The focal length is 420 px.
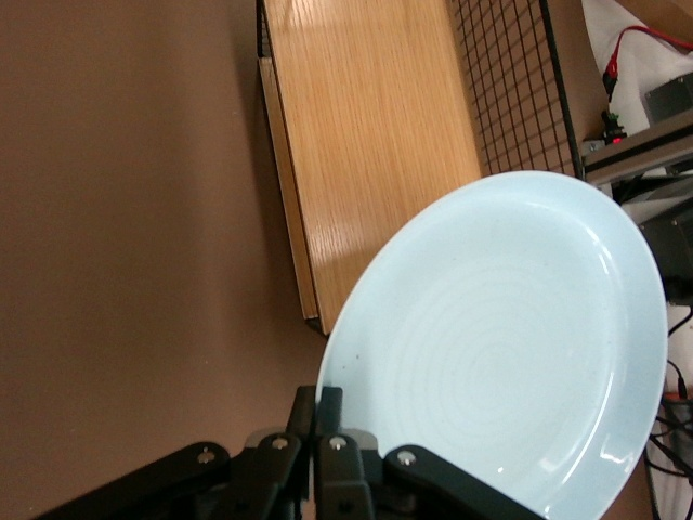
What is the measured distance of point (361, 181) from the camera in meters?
0.320

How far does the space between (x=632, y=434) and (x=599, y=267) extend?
3.19 inches

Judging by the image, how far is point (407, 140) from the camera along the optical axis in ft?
1.084

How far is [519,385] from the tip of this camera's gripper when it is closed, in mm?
88

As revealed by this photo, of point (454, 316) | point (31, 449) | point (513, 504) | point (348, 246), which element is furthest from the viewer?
point (31, 449)

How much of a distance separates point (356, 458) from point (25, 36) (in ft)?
1.755

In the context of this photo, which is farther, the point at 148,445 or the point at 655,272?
the point at 148,445

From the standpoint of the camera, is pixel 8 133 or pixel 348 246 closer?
pixel 348 246

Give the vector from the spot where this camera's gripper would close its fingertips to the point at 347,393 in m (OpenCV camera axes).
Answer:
(0.010, -0.009, -0.004)

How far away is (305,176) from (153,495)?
245mm

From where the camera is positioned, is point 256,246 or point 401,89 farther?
point 256,246

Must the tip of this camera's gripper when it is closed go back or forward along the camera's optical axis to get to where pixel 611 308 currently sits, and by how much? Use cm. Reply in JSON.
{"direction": "forward", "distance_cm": 2.5}

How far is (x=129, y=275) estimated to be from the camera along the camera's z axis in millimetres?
426

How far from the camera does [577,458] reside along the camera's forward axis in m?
0.196

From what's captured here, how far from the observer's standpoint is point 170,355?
0.429 meters

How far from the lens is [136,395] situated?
1.375 ft

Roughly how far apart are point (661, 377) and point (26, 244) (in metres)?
0.514

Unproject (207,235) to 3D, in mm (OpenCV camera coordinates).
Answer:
(-151, -28, 444)

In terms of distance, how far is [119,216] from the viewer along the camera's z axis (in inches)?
16.87

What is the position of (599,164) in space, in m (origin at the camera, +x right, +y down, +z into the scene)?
(0.309, -0.121, 0.514)

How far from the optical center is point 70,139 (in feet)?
1.394

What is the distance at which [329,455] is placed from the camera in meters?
0.112

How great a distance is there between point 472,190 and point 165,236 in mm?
370

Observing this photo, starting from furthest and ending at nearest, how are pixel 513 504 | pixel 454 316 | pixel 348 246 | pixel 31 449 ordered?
pixel 31 449
pixel 348 246
pixel 454 316
pixel 513 504

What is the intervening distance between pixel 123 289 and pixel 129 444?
0.508ft

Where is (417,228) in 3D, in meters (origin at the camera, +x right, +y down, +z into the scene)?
(0.024, -0.012, 0.149)

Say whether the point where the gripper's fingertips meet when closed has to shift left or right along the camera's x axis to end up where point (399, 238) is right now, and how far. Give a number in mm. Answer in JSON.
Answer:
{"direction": "right", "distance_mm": 28}
